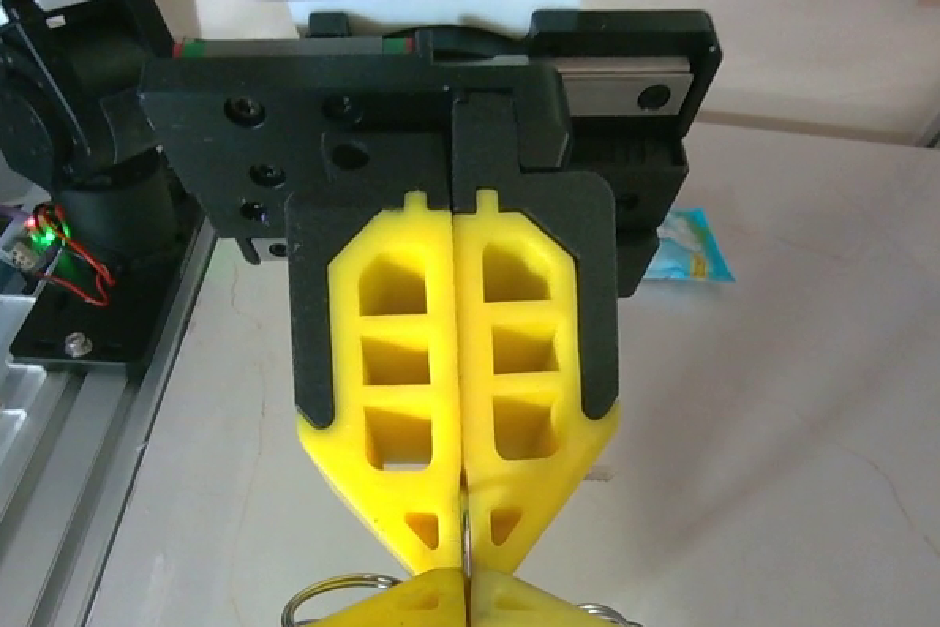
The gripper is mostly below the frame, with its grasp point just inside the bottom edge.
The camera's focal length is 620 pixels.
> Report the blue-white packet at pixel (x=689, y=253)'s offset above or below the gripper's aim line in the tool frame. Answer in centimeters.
You'd move 4.7 centimeters down.
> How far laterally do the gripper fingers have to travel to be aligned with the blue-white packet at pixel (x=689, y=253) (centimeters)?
15.9 centimeters right or so.
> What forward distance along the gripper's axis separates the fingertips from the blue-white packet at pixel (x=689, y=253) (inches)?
Around 14.5 inches to go.
